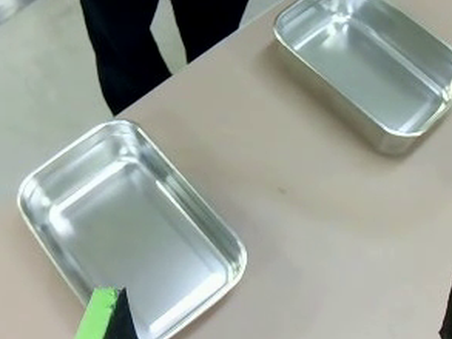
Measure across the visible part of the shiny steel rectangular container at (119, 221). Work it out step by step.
Physical span: about 13.0 cm
Edge pixels: (70, 285), (185, 182)
Span in the image = sqrt((185 - 70)^2 + (285 - 182)^2) = 154 px
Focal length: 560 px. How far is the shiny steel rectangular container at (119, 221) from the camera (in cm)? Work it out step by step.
Depth = focal length * physical span / span in the image = 560 * 13.0 / 154 = 47.3 cm
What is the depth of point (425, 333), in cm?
45.3
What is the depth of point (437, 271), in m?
0.479
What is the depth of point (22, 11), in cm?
181.2
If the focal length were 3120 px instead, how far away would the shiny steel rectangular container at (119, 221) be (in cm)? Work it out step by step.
Depth = focal length * physical span / span in the image = 3120 * 13.0 / 154 = 263.4 cm
